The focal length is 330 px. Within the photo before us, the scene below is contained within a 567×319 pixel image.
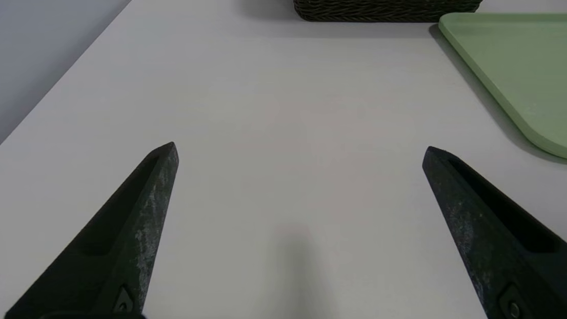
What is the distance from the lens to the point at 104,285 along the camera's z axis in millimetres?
65

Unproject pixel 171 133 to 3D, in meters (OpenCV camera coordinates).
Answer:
(-0.092, -0.022, 0.270)

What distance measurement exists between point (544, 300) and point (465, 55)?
346 millimetres

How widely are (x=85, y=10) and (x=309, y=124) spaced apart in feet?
1.06

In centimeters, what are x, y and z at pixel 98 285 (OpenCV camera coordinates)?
(-3.8, 2.5, 6.5)

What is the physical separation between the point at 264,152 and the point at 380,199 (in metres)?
0.09

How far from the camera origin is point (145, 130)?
0.893ft

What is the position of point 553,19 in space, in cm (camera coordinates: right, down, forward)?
(35.0, -18.1, 43.8)

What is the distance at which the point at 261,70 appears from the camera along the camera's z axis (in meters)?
0.34

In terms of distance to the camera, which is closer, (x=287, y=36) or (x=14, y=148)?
(x=14, y=148)

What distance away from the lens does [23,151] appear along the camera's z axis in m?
0.25

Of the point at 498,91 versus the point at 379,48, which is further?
the point at 379,48

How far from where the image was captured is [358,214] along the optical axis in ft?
0.70

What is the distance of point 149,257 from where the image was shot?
3.59 inches

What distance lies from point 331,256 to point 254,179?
7.7cm

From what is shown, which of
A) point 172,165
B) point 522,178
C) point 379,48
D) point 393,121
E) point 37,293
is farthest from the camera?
point 379,48

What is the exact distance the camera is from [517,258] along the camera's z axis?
0.08 m

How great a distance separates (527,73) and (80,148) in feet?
1.40

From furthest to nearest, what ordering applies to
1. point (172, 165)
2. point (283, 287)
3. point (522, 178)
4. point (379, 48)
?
point (379, 48) > point (522, 178) > point (283, 287) > point (172, 165)

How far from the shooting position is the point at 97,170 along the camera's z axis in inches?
9.37

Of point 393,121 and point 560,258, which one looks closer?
point 560,258

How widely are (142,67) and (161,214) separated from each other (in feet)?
0.95

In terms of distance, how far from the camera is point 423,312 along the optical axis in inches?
6.69
